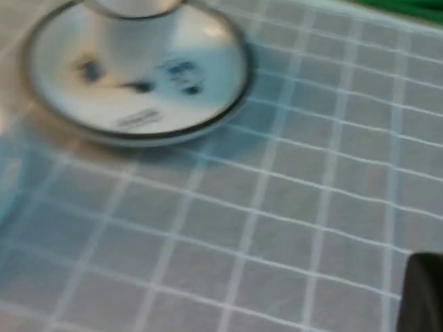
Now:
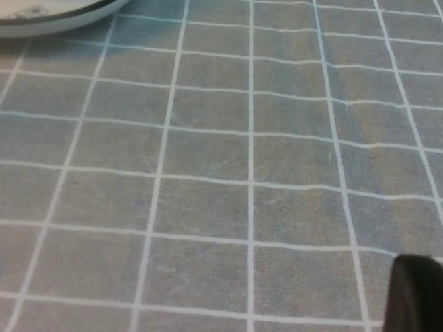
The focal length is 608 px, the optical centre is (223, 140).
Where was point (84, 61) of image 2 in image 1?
[185, 172]
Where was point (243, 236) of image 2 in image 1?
out of view
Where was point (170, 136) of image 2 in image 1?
[243, 265]
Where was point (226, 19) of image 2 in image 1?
[312, 141]
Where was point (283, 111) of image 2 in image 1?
[345, 255]
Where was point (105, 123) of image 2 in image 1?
[193, 243]
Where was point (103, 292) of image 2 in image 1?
out of view
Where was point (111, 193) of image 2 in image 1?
[188, 319]
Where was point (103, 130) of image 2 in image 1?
[190, 251]
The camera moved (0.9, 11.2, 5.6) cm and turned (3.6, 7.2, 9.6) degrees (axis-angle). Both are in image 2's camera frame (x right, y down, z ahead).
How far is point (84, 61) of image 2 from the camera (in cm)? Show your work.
Match in image 1: (185, 172)
Lens distortion: small
Corrected for the turn = (185, 172) rotated by (-3.6, -7.2, -9.6) degrees = (116, 224)
Shift in y = 224 - 61 = 163 px
Pixels from centre = 224 - 140 = 84 px
Depth = (focal length * move down - pixels from centre * move ahead) / shift = (608 * 11.2 - 84 * 5.6) / 163 = (6809.6 - 470.4) / 163 = 6339.2 / 163 = 38.9 cm
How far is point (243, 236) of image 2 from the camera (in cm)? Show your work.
Match in image 1: out of view, so can't triangulate
Estimated depth ~ 29.3 cm
